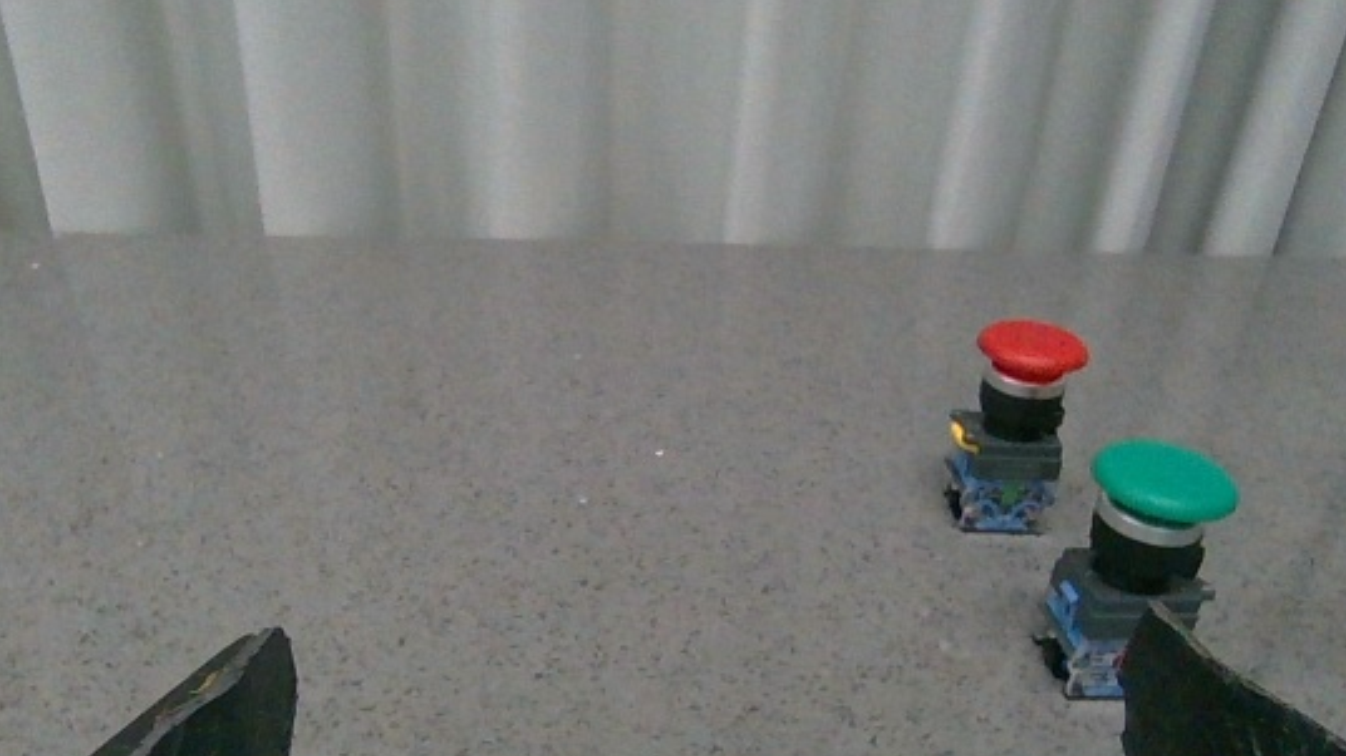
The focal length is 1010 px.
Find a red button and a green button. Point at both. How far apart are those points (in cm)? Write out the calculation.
Red button: at (1038, 352), depth ≈ 35.1 cm
Green button: at (1166, 483), depth ≈ 28.2 cm
Offset in the image plane ≈ 4.3 cm
Depth offset = 35.1 − 28.2 = 6.9 cm
Distance = √(offset in the image plane² + depth offset²) = √(4.3² + 6.9²) = 8.1 cm
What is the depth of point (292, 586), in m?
0.352
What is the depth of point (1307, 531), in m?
0.389
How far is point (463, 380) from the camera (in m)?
0.502
